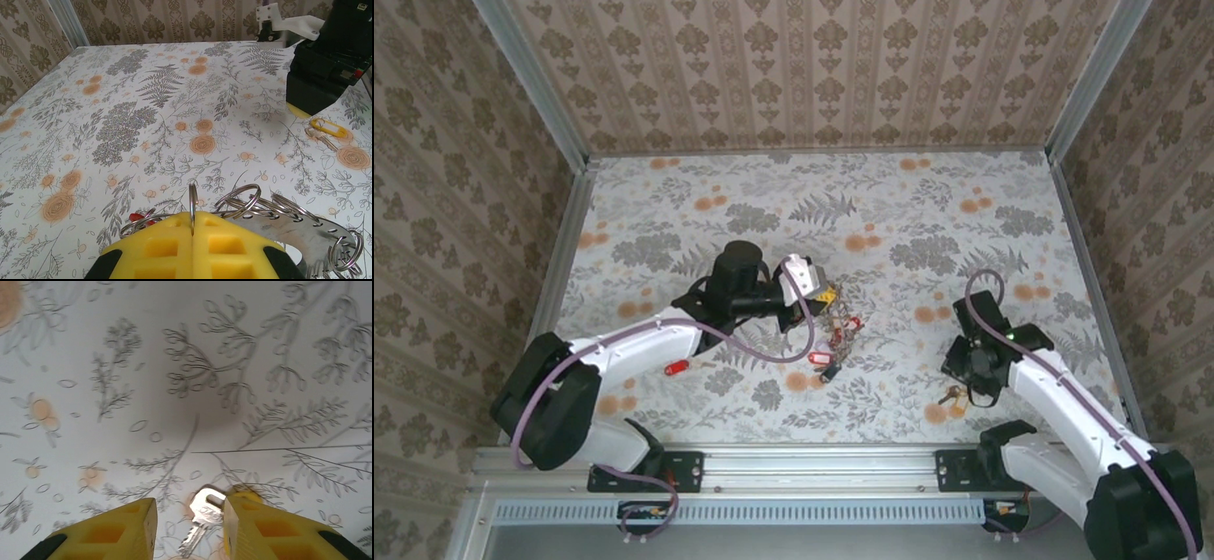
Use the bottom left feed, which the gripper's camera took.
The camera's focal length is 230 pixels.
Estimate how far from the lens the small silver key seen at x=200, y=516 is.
133 millimetres
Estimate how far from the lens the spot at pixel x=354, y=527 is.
122 millimetres
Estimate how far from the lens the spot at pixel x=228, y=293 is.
102 millimetres
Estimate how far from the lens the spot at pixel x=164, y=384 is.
116 millimetres
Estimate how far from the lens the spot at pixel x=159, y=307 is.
107 millimetres
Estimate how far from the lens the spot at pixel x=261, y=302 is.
101 millimetres
